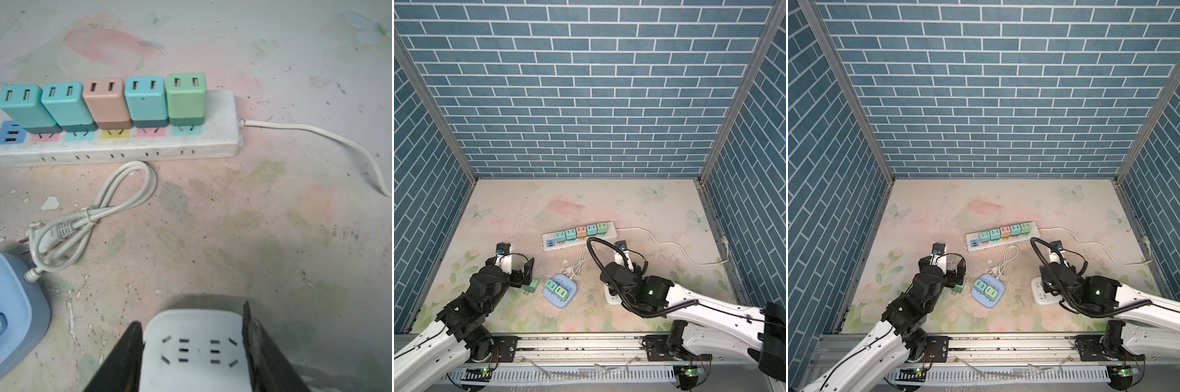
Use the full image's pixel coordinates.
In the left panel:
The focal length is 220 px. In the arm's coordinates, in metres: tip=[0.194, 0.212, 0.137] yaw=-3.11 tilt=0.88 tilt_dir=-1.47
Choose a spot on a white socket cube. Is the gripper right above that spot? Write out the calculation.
White socket cube: pixel (194, 349)
Where the gripper would land: (198, 320)
Error right in the picture ≈ -0.004 m
Error up in the picture ≈ -0.021 m
Picture right, in the arm's axes = (cos(yaw), sin(yaw)) = (cos(-3.11), sin(-3.11)) = (-1.000, -0.032)
Picture up, in the arm's axes = (-sin(yaw), cos(yaw)) = (0.032, -1.000)
Move = error right × picture right + error up × picture up = -0.004 × (-1.000, -0.032) + (-0.021) × (0.032, -1.000) = (0.003, 0.021) m
Target = tip + move = (0.194, 0.212) + (0.003, 0.021) = (0.197, 0.233) m
Length of the move = √(0.003² + 0.021²) = 0.021 m
Lined up (within 0.02 m)? 0.021 ≥ 0.02, so no
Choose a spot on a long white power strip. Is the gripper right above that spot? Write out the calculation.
Long white power strip: pixel (218, 112)
Where the gripper would land: (198, 320)
Error right in the picture ≈ 0.028 m
Error up in the picture ≈ 0.211 m
Picture right, in the arm's axes = (cos(yaw), sin(yaw)) = (cos(-3.11), sin(-3.11)) = (-1.000, -0.032)
Picture up, in the arm's axes = (-sin(yaw), cos(yaw)) = (0.032, -1.000)
Move = error right × picture right + error up × picture up = 0.028 × (-1.000, -0.032) + 0.211 × (0.032, -1.000) = (-0.021, -0.212) m
Target = tip + move = (0.194, 0.212) + (-0.021, -0.212) = (0.173, 0.000) m
Length of the move = √((-0.021)² + (-0.212)²) = 0.213 m
Lined up (within 0.02 m)? 0.213 ≥ 0.02, so no
